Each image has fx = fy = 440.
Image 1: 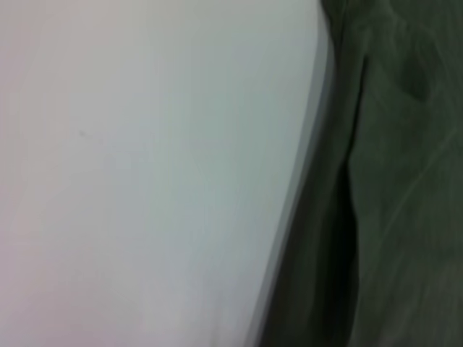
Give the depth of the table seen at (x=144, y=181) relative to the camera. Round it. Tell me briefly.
Estimated at 17 centimetres.
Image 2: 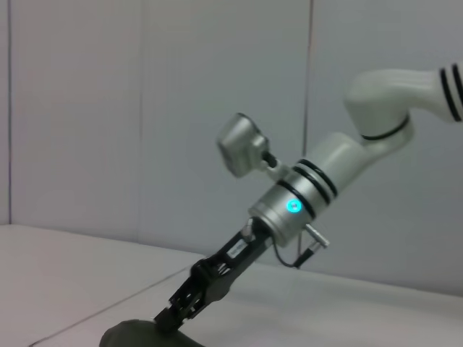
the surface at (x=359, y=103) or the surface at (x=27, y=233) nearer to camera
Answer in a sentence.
It looks like the surface at (x=359, y=103) is nearer.
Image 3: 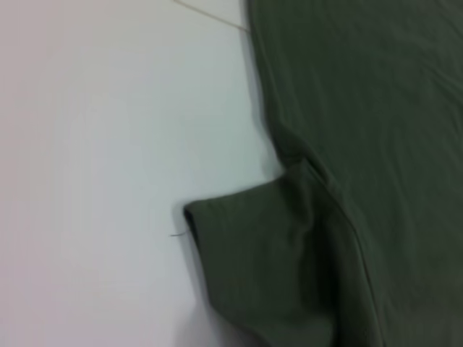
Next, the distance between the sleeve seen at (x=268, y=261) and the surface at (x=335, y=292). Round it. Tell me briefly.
About 4 centimetres, straight-line.
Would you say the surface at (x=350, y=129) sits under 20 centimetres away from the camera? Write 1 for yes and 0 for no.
0
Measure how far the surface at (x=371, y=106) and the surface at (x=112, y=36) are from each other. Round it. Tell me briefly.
Roughly 22 centimetres.
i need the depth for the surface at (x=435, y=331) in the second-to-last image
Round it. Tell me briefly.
58 centimetres.
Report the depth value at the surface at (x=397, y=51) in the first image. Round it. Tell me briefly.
Approximately 28 centimetres.
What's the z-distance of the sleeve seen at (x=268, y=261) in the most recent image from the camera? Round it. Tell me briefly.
Roughly 24 centimetres from the viewpoint.
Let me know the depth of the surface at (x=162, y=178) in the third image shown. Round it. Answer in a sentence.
It's roughly 23 centimetres from the lens.
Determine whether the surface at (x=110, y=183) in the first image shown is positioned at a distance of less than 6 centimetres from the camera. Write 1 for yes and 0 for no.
0
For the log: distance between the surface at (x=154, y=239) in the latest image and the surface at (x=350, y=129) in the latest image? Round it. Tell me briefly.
Roughly 19 centimetres.
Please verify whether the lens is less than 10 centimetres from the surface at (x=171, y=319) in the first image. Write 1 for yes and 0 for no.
0
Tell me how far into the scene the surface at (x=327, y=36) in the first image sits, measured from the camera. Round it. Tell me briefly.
Somewhere near 25 centimetres.
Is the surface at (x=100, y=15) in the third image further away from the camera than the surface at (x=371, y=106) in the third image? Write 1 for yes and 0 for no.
0
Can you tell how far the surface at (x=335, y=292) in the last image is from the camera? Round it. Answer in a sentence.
Its depth is about 25 centimetres.
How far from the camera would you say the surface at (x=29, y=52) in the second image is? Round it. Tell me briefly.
Close to 98 centimetres.
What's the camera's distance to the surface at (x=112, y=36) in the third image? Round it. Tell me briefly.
26 centimetres or so.
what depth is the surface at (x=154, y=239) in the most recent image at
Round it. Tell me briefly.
21 centimetres.
